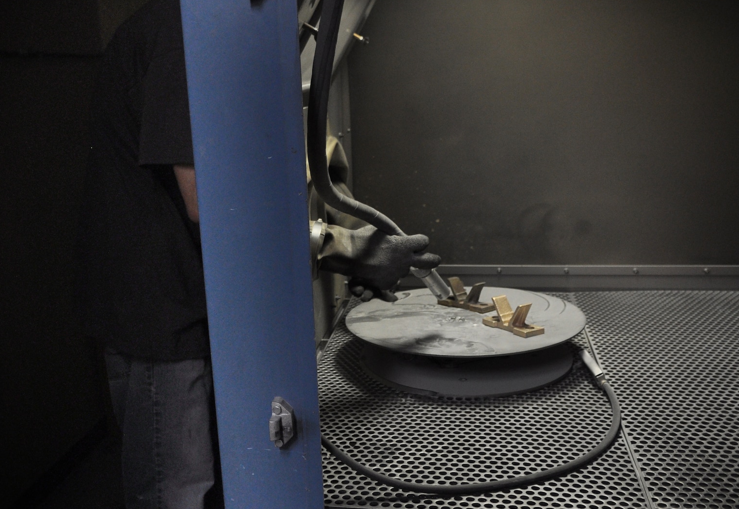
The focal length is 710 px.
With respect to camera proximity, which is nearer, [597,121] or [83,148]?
[597,121]

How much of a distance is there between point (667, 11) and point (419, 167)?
2.17 feet

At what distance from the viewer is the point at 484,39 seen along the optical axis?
5.51 ft

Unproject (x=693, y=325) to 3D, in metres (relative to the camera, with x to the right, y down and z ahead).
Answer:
(0.66, 0.15, 1.46)

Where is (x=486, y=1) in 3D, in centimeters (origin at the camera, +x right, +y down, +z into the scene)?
(27, -59, 166)

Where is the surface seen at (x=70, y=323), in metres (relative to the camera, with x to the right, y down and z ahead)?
(-0.96, 0.22, 2.28)

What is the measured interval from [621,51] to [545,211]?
1.33ft

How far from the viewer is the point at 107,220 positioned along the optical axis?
1.32 metres

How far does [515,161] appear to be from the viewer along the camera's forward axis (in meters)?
1.73

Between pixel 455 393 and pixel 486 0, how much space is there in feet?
3.22

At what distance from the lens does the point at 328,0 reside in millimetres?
766

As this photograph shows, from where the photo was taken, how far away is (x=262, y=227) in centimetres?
76

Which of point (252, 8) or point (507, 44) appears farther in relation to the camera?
point (507, 44)

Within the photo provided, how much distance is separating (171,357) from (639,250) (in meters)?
1.12

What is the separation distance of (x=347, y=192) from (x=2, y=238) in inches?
42.8

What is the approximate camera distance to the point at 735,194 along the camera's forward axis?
1.66 m

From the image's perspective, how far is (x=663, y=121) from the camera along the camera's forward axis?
165cm

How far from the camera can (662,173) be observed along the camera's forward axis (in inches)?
66.0

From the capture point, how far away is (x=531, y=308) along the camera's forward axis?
4.52 ft

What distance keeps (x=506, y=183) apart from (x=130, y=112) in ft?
2.98

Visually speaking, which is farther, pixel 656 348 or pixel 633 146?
pixel 633 146

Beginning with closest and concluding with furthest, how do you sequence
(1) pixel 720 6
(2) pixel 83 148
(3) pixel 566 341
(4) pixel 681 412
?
(4) pixel 681 412, (3) pixel 566 341, (1) pixel 720 6, (2) pixel 83 148

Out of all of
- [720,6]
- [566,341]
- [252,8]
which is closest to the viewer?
[252,8]
